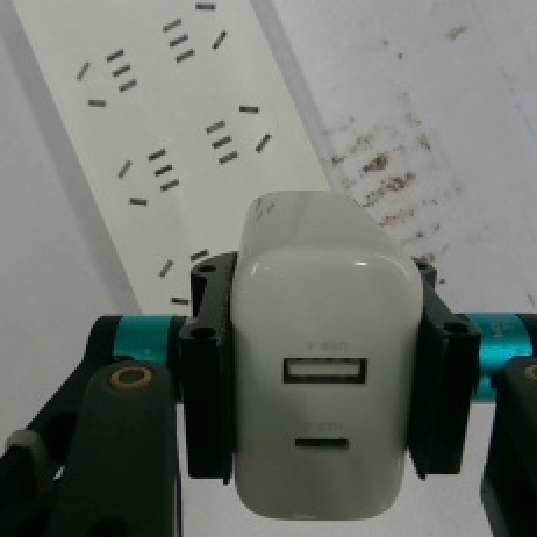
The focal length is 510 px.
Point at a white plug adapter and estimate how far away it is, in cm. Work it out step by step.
Pixel: (326, 284)
Opposite edges: (235, 351), (411, 362)
Size in the image = sqrt((411 - 235)**2 + (362 - 351)**2) = 176 px
Real size ~ 2.8 cm
Distance from the camera = focal length * real size / size in the image = 510 * 2.8 / 176 = 8.1 cm
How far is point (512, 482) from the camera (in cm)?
6.7
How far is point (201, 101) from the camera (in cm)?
19.2
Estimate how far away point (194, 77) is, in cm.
19.2
